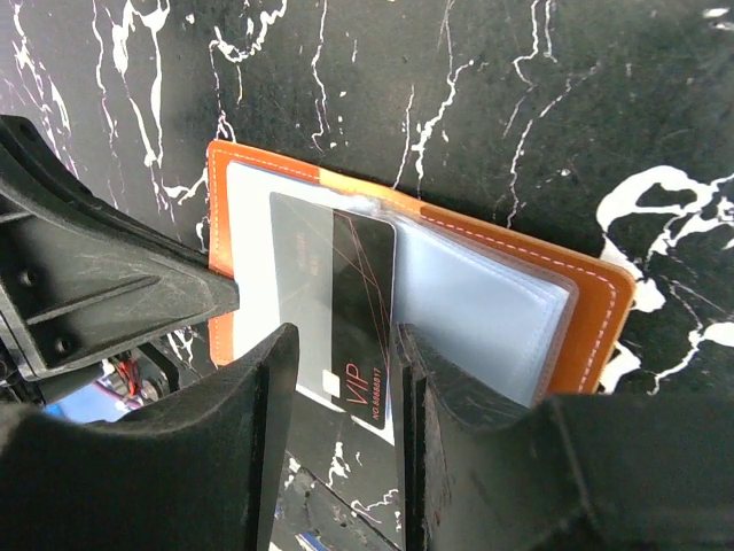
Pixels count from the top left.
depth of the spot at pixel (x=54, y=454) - 35 mm
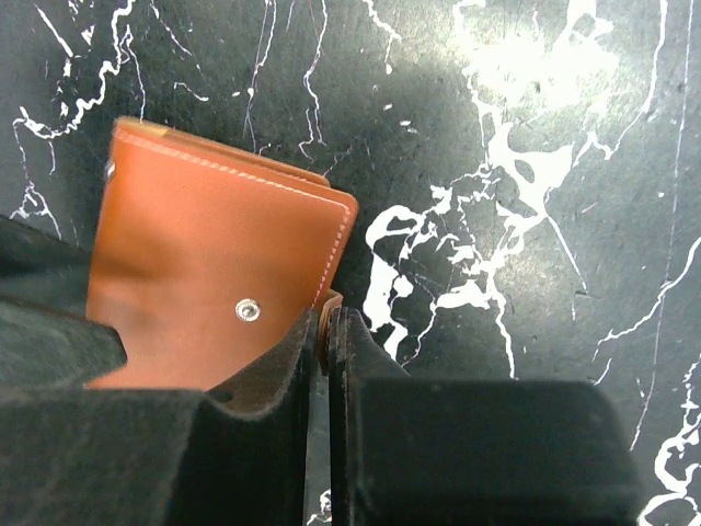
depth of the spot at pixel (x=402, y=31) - 134 mm
